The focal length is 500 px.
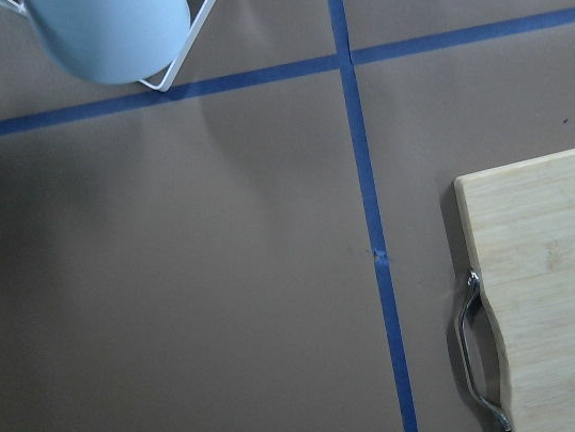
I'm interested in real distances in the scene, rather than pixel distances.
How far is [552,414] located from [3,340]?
377 mm

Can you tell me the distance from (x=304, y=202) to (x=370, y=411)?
15.2 cm

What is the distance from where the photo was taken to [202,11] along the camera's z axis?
1.060 ft

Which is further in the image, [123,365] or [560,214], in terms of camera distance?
[123,365]

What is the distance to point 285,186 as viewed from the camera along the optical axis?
33.5 cm

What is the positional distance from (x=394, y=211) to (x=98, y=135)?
206mm

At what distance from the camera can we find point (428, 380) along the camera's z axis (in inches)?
13.47

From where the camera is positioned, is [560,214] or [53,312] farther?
[53,312]

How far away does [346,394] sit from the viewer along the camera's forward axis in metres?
0.35

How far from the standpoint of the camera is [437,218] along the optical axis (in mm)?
331

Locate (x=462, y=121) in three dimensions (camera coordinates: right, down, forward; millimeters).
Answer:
(116, -63, 324)

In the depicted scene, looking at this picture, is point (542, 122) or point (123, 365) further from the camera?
point (123, 365)

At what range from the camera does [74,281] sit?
349 millimetres

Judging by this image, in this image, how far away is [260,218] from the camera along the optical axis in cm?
33.8

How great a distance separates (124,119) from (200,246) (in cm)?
10.0

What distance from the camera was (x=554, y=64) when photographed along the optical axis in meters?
0.32

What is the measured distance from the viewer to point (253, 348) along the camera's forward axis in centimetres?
34.6

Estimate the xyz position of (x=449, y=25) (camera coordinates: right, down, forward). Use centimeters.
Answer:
(10.6, -12.5, 31.9)

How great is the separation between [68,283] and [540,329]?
31.7 centimetres

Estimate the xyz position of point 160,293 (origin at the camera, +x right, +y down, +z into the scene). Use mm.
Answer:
(-87, 53, 347)

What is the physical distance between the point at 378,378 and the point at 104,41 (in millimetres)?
268
